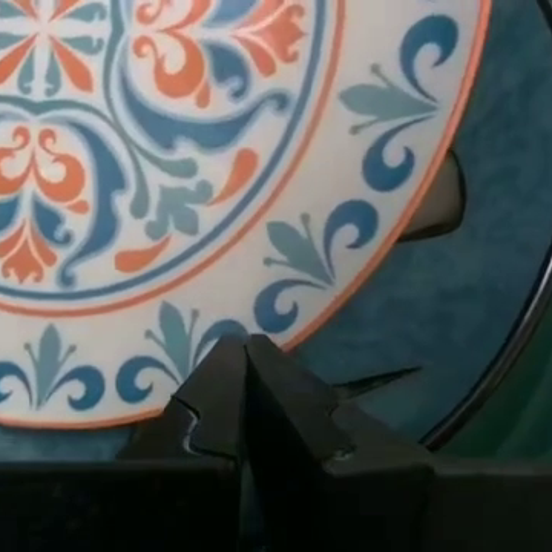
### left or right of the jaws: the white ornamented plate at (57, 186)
left

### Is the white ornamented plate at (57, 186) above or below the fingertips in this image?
above

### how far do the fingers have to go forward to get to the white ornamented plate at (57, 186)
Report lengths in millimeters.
42

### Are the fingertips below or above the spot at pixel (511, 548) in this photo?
above

